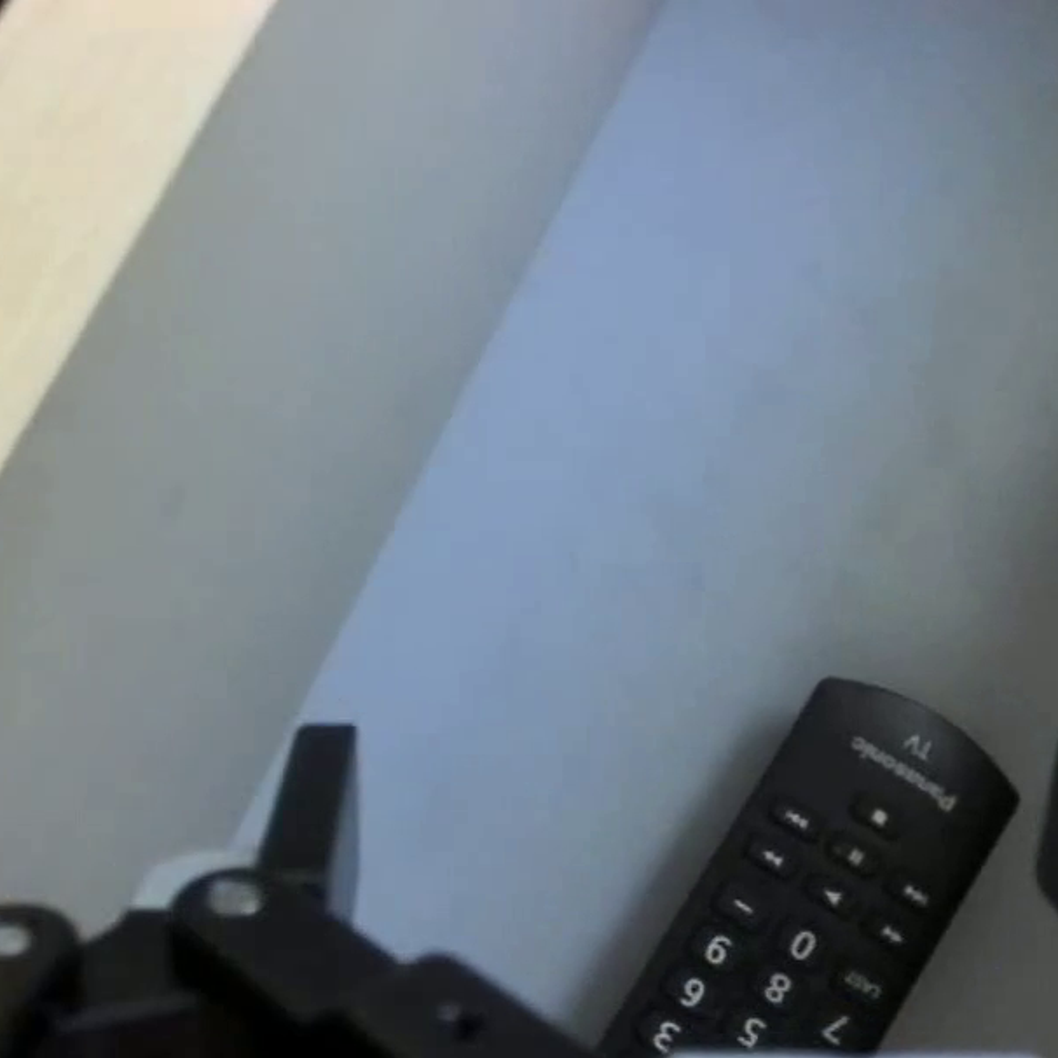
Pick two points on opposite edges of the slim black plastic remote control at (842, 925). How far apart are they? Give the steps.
True size ≈ 4.8 cm
Edges: (716, 848), (920, 973)
Size in the image = √((920 - 716)² + (973 - 848)²) = 239 px
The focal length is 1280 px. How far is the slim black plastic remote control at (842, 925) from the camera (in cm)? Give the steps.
Distance from the camera = focal length · true size / size in the image = 1280 · 4.8 / 239 = 25.7 cm
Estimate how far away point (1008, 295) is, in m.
0.322
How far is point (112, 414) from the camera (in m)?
0.148
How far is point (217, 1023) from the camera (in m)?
0.111
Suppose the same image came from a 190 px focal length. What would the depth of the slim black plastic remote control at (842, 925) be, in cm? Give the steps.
Distance from the camera = focal length · true size / size in the image = 190 · 4.8 / 239 = 3.8 cm
